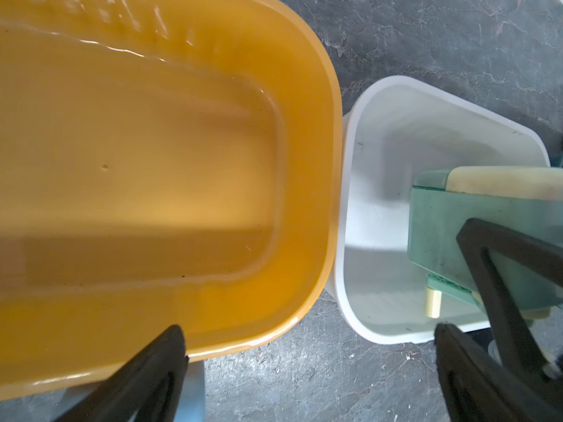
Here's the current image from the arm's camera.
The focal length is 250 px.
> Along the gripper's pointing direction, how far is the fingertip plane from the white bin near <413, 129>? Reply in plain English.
Around 17.2 cm to go.
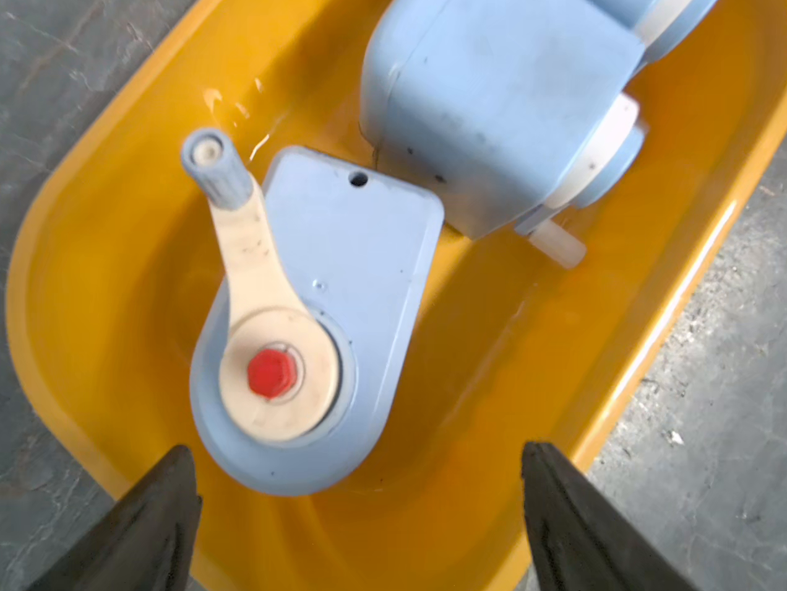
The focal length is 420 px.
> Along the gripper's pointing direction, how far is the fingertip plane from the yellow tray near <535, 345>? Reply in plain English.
Around 5.7 cm to go.
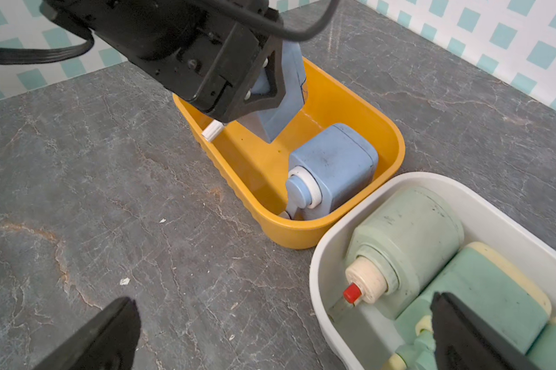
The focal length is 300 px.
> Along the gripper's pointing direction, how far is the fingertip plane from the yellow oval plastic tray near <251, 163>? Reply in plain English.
Around 23.9 cm to go.
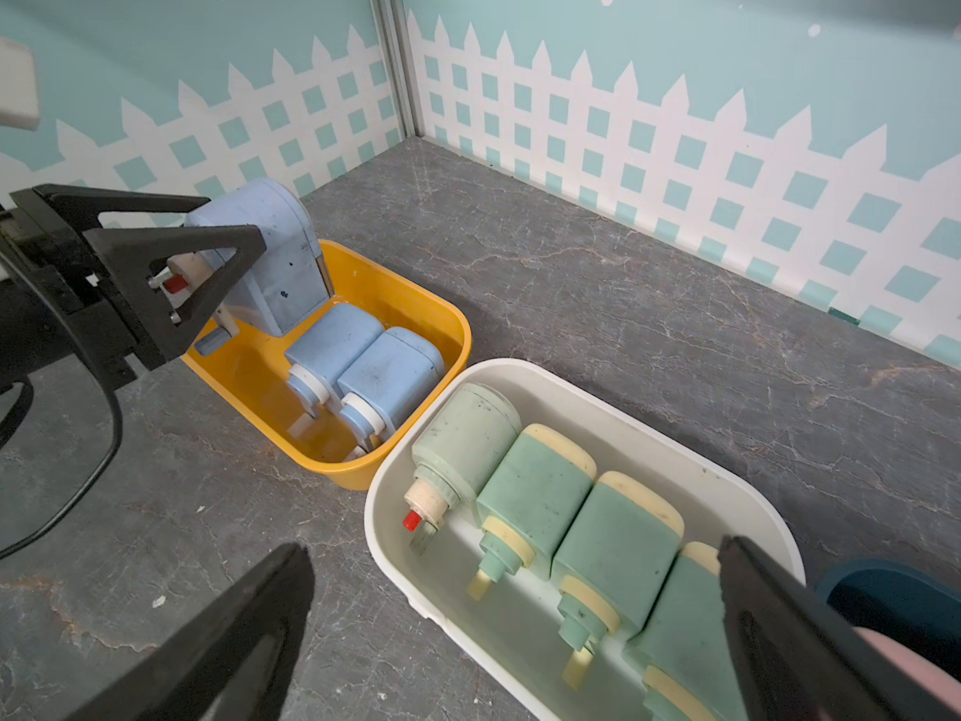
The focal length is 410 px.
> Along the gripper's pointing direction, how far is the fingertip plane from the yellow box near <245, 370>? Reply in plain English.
Around 28.3 cm to go.
